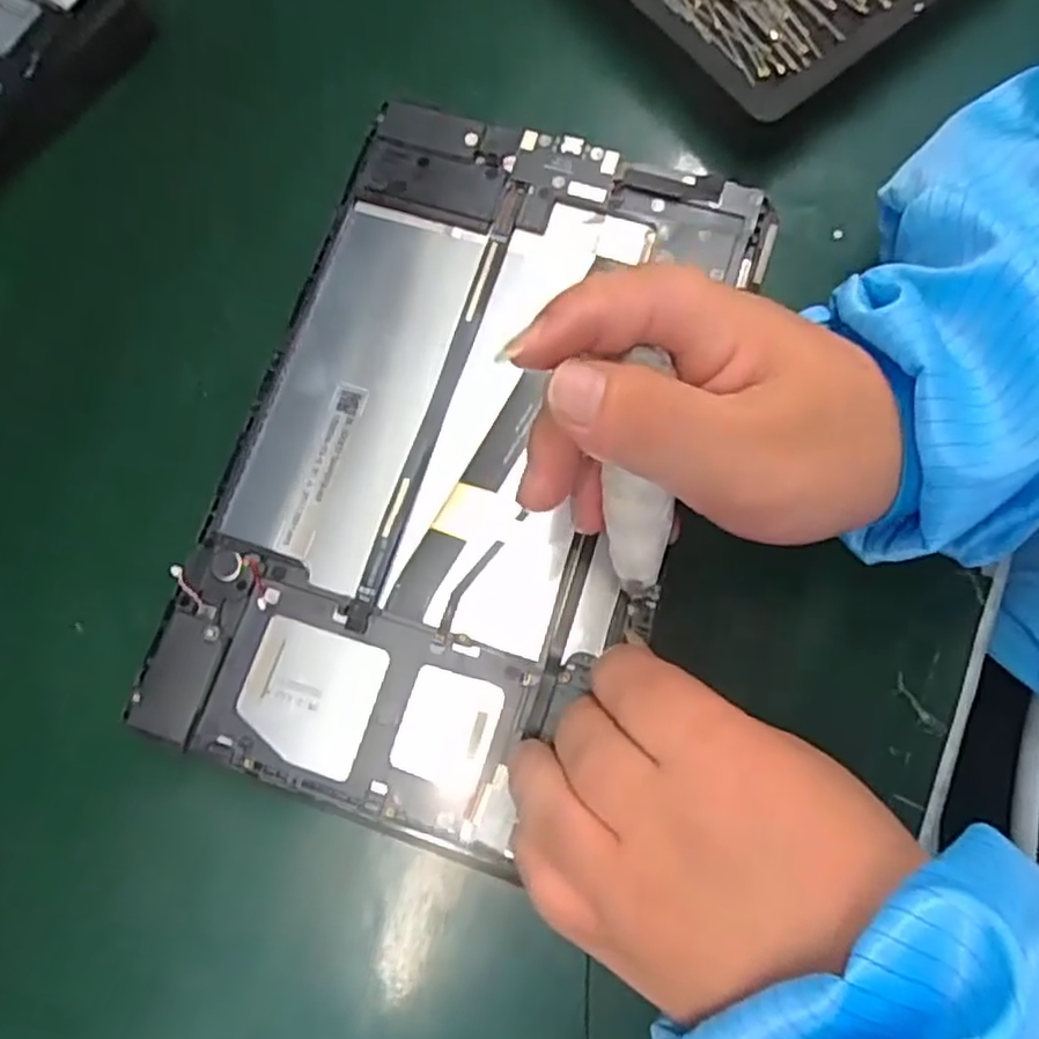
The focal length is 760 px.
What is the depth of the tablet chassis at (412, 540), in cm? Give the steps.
Opposite edges: (579, 135), (316, 803)
Physical size ≈ 24.2 cm
Size in pixels = √((579 - 316)² + (803 - 135)²) = 718 px
Distance = focal length × physical size / size in pixels = 760 × 24.2 / 718 = 25.6 cm
